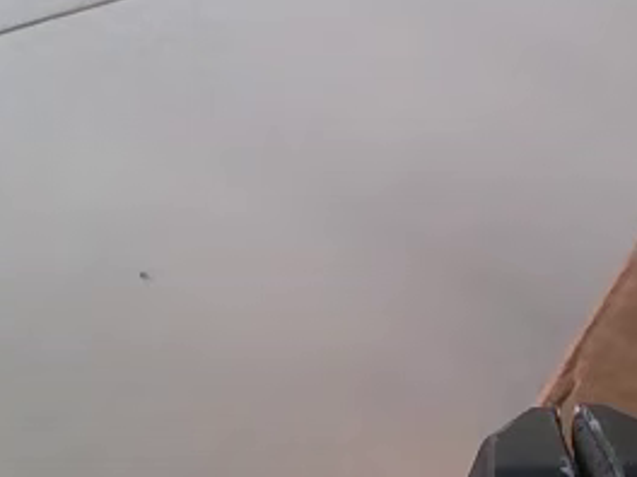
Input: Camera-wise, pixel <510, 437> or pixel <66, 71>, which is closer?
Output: Pixel <510, 437>.
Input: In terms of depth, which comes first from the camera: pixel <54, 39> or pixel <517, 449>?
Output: Pixel <517, 449>.
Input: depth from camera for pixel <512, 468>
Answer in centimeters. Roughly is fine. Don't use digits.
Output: Seven centimetres.
